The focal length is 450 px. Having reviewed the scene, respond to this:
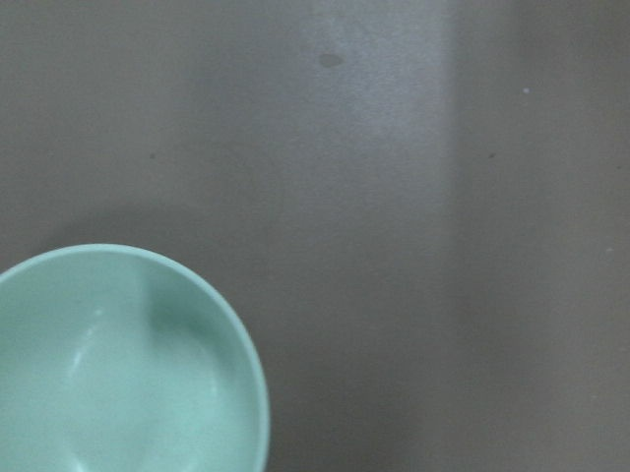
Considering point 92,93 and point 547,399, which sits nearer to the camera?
point 547,399

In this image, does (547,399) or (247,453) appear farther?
(547,399)

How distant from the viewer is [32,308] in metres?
0.198

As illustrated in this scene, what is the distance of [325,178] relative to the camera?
24.2 centimetres

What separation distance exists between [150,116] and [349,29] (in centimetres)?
12.1

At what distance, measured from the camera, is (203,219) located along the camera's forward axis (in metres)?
0.239

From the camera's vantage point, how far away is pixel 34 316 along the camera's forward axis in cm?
20.1

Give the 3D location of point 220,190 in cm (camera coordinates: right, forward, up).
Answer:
(-5.1, 24.1, 2.4)

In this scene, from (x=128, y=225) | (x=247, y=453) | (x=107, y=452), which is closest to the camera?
(x=247, y=453)

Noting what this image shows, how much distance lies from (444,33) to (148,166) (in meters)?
0.179

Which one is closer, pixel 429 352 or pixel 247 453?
pixel 247 453

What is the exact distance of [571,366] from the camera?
227 mm

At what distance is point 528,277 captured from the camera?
0.234 meters

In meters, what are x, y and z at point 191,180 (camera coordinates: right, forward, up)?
(-0.066, 0.242, 0.029)

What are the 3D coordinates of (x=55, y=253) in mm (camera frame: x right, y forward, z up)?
(-104, 182, -7)

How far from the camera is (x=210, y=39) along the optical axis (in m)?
0.255

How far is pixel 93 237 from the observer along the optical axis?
237 mm

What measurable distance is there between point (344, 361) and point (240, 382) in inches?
2.27

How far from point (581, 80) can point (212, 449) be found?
27.1 cm

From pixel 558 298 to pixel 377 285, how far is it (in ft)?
0.304

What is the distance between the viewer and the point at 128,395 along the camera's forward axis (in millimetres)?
219

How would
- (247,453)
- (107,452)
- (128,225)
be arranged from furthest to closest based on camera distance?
(128,225) → (107,452) → (247,453)

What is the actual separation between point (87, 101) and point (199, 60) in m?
0.065
